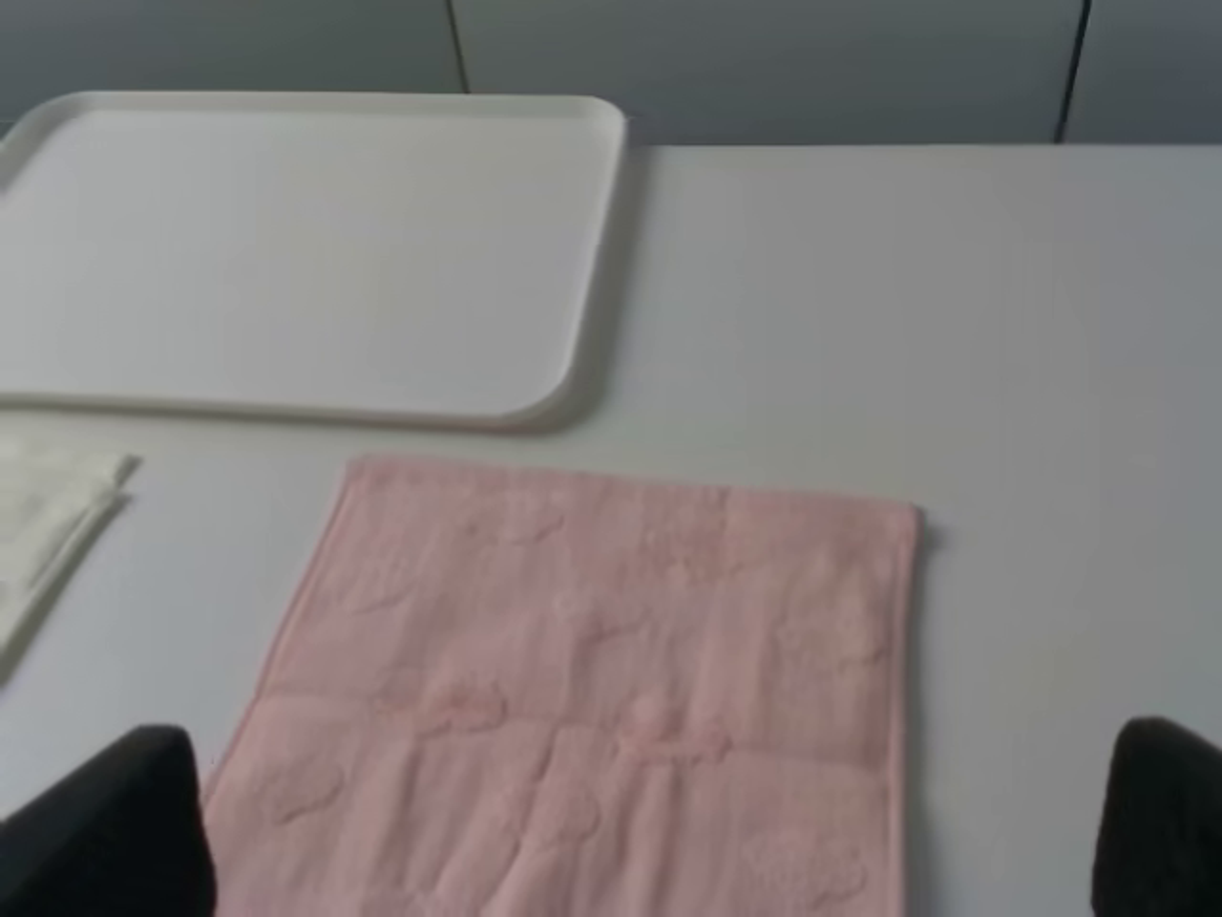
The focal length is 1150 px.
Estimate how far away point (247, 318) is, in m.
0.57
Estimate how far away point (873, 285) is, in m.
0.55
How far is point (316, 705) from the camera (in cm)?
42.4
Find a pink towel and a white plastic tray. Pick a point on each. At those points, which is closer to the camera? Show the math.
Pink towel: at (554, 696), depth ≈ 41.8 cm
White plastic tray: at (302, 256), depth ≈ 60.2 cm
Compare the depths: 41.8 < 60.2
Answer: pink towel
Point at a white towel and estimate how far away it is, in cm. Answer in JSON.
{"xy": [58, 491], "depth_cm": 50.9}
